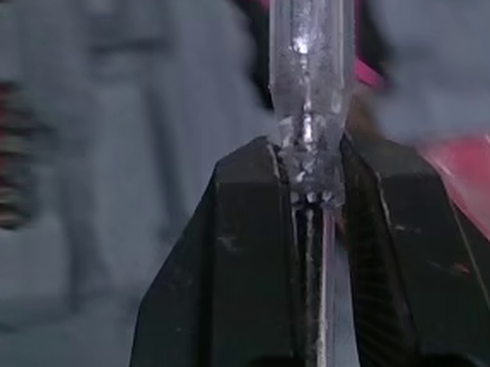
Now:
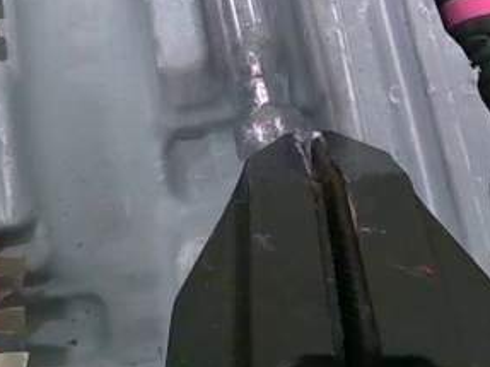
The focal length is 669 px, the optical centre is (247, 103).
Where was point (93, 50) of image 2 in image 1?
[55, 4]
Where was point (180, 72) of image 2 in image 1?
[102, 16]
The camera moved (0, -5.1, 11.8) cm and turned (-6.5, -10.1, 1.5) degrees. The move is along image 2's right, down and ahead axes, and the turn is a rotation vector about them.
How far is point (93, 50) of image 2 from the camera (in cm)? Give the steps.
Match in image 1: (55, 4)
Lens distortion: small
Without the rotation = (55, 4) rotated by (6.5, 10.1, -1.5) degrees = (171, -67)
Parallax in y = -67 − 50 = -117 px
Pixels from centre = -67 − 103 = -170 px
Depth = (focal length × move down − pixels from centre × move ahead) / parallax = (669 × (-5.1) − (-170) × 11.8) / (-117) = (-3411.9 − (-2006)) / (-117) = -1405.9 / (-117) = 12.0 cm
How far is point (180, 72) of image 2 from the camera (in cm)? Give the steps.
Match in image 1: (102, 16)
Lens distortion: small
Without the rotation = (102, 16) rotated by (6.5, 10.1, -1.5) degrees = (217, -58)
Parallax in y = -58 − 72 = -130 px
Pixels from centre = -58 − 103 = -161 px
Depth = (focal length × move down − pixels from centre × move ahead) / parallax = (669 × (-5.1) − (-161) × 11.8) / (-130) = (-3411.9 − (-1899.8)) / (-130) = -1512.1 / (-130) = 11.6 cm
